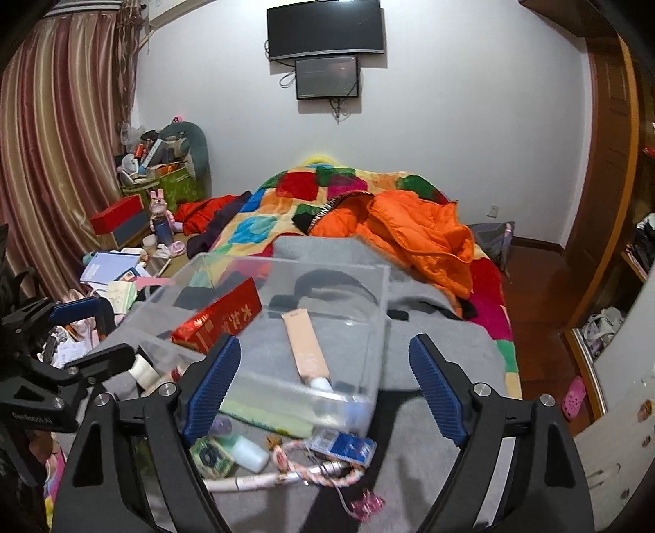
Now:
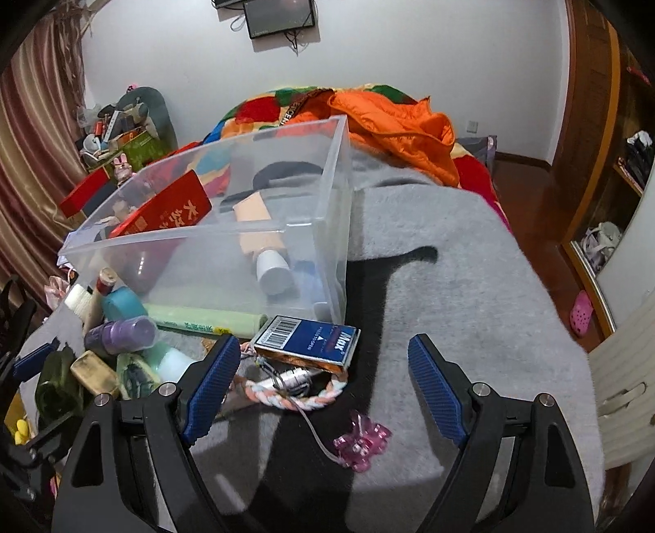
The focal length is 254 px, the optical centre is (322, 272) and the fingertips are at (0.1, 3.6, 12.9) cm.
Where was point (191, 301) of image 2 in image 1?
[258, 405]
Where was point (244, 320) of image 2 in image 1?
[299, 426]
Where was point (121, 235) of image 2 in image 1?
[195, 339]
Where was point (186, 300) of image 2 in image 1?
[253, 403]
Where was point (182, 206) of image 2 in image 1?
[240, 309]
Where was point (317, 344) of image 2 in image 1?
[350, 450]
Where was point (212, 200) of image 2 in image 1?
[262, 301]
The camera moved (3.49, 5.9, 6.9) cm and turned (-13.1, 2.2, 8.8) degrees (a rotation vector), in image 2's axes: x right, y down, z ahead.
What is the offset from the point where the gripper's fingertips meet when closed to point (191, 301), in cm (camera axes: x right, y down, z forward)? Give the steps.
In image 1: (258, 405)
Lens distortion: too large to triangulate
Estimated depth ≈ 14.6 cm
Right of the camera ≈ -8.4 cm
Down from the camera ≈ 1.9 cm
Offset = (right, down, depth) − fingertips = (-8.4, 1.9, 14.6) − (0.1, 3.6, 12.9) = (-8.5, -1.7, 1.7) cm
Between the fingers? no
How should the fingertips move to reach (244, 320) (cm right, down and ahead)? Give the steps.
In image 1: (299, 426)
Lens distortion: too large to triangulate
Estimated depth ≈ 13.6 cm
Right of the camera ≈ -4.4 cm
Down from the camera ≈ 2.7 cm
Offset = (right, down, depth) − fingertips = (-4.4, 2.7, 13.6) − (0.1, 3.6, 12.9) = (-4.5, -0.9, 0.7) cm
Between the fingers? maybe
